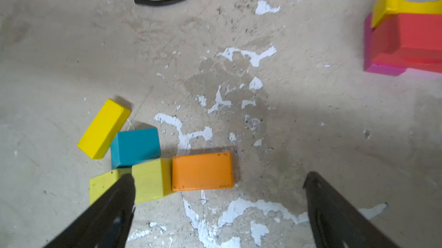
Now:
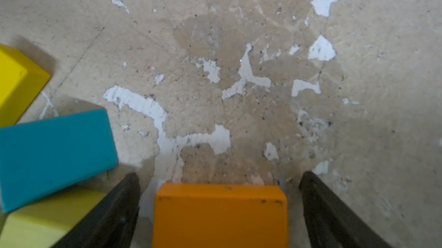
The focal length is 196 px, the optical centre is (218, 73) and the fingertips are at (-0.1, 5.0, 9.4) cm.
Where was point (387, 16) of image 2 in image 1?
[289, 62]
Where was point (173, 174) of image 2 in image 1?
[186, 151]
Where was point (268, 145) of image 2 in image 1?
[230, 134]
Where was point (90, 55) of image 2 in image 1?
[147, 100]
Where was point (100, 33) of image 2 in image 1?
[152, 89]
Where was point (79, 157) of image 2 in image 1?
[145, 144]
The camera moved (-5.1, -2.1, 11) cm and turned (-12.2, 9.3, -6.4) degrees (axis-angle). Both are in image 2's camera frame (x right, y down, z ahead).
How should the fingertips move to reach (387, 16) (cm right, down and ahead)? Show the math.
Match in image 1: (289, 62)
Lens distortion: small
Without the rotation = (289, 62) rotated by (12.2, -9.3, 6.4) degrees = (259, 27)
Parallax in x = 259 - 387 = -128 px
Pixels from centre = 259 - 218 = 41 px
Depth = (focal length × move right - pixels from centre × move ahead) / parallax = (196 × (-5.1) - 41 × 11) / (-128) = (-999.6 - 451) / (-128) = -1450.6 / (-128) = 11.3 cm
Right of the camera ≈ 9.8 cm
Down from the camera ≈ -3.1 cm
Offset = (right, down, depth) - fingertips = (9.8, -3.1, 11.3) - (-0.1, 5.0, 9.4) = (9.9, -8.1, 1.9) cm
Between the fingers? no
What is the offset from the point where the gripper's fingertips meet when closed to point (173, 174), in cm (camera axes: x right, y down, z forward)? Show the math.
Match in image 1: (186, 151)
Lens distortion: small
Without the rotation = (186, 151) rotated by (12.2, -9.3, 6.4) degrees = (149, 102)
Parallax in y = 102 - 174 = -72 px
Pixels from centre = 102 - 73 = 29 px
Depth = (focal length × move down - pixels from centre × move ahead) / parallax = (196 × (-2.1) - 29 × 11) / (-72) = (-411.6 - 319) / (-72) = -730.6 / (-72) = 10.1 cm
Right of the camera ≈ -2.3 cm
Down from the camera ≈ 4.9 cm
Offset = (right, down, depth) - fingertips = (-2.3, 4.9, 10.1) - (-0.1, 5.0, 9.4) = (-2.2, -0.1, 0.7) cm
Between the fingers? maybe
